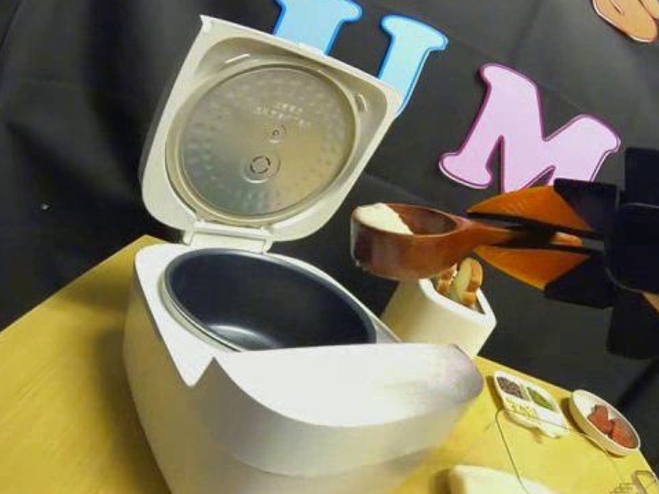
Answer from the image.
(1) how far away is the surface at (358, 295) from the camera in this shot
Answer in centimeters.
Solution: 88.4 centimeters.
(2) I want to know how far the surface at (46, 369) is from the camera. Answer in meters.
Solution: 0.366 meters.
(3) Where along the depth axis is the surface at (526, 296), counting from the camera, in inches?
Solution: 35.9 inches.
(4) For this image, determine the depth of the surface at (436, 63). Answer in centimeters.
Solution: 77.9 centimeters.
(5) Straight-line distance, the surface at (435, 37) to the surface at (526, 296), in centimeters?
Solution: 63.7 centimeters.
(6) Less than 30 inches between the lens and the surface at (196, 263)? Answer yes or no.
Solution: Yes.
